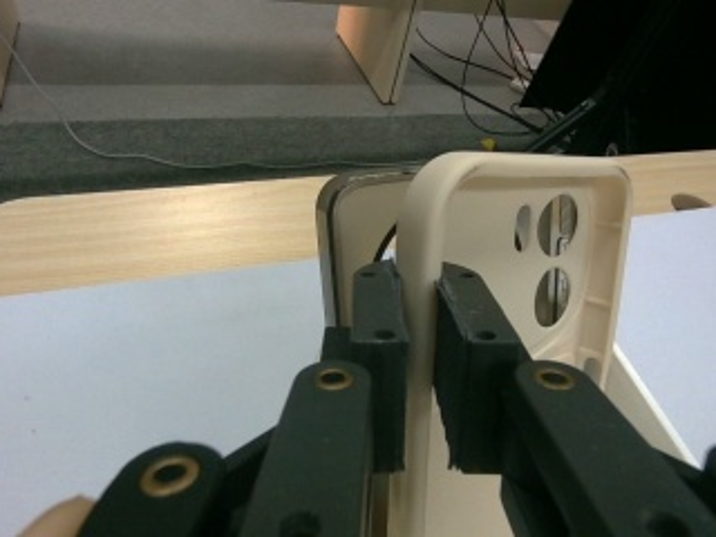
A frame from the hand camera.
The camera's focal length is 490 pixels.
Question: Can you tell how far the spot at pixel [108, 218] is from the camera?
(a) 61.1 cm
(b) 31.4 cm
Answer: b

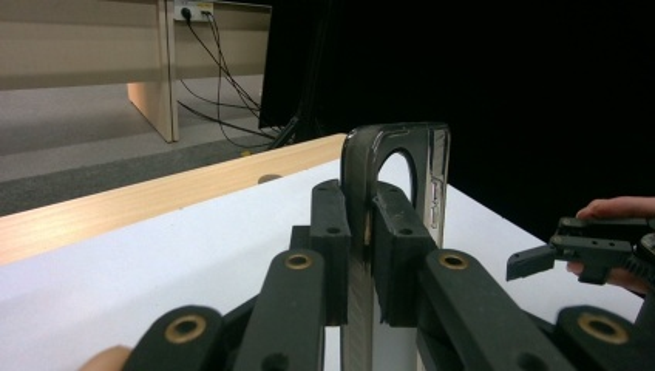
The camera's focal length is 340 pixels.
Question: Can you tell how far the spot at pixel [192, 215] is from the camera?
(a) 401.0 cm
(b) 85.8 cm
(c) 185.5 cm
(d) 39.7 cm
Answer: d

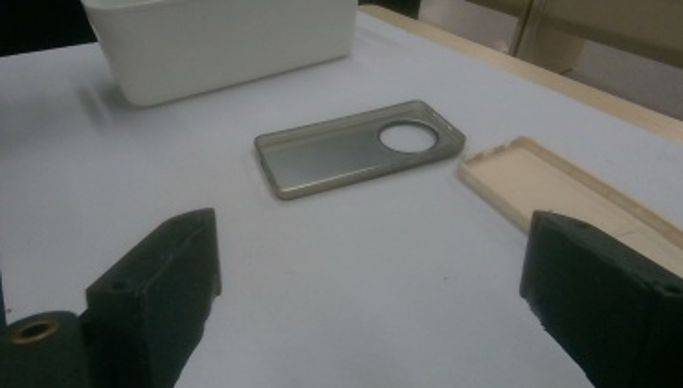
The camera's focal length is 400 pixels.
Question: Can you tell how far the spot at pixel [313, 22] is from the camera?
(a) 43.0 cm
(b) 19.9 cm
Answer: a

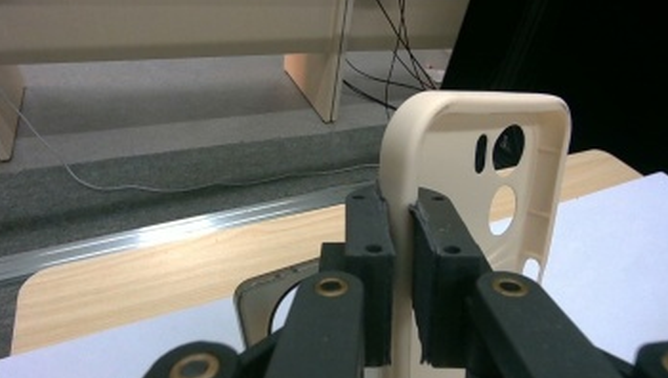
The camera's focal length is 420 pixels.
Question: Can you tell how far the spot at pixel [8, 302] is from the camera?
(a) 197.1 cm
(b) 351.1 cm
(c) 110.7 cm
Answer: c

